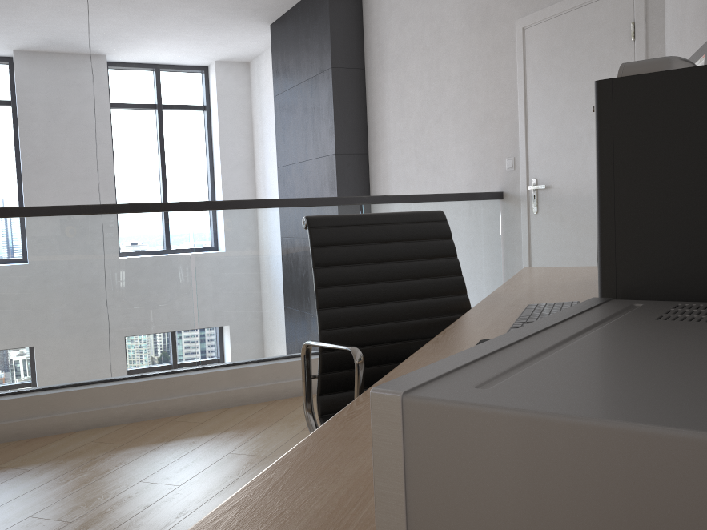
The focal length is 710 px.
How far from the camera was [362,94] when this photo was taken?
619 centimetres

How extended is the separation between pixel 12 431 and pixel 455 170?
10.6 ft

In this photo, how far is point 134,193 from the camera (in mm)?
8975

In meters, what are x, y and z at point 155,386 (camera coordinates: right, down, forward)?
(-1.01, 0.62, 3.61)

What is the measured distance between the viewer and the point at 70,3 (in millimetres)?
6337

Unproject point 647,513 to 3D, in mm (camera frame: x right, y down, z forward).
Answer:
(86, 73, 210)

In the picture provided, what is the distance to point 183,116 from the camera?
30.2ft

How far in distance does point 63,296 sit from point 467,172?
2757 millimetres

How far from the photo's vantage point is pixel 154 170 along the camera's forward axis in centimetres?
907

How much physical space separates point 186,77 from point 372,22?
3.97 metres

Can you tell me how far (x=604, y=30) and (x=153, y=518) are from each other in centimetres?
317

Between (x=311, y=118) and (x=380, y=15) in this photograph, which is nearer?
(x=380, y=15)

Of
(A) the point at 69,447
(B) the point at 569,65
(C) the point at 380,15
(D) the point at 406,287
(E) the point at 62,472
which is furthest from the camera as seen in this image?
(C) the point at 380,15

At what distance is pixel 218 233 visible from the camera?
3.81 metres

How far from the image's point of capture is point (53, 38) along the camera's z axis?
24.5 ft

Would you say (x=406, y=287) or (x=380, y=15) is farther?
(x=380, y=15)

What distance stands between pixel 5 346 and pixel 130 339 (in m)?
0.58

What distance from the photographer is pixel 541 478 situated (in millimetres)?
227

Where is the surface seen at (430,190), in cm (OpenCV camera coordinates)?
(58, -56, 537)

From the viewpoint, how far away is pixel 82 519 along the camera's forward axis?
7.88 ft

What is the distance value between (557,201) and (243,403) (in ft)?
6.94

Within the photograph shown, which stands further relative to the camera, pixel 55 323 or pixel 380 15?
pixel 380 15

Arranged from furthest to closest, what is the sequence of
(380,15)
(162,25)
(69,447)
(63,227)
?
(162,25) > (380,15) > (63,227) > (69,447)
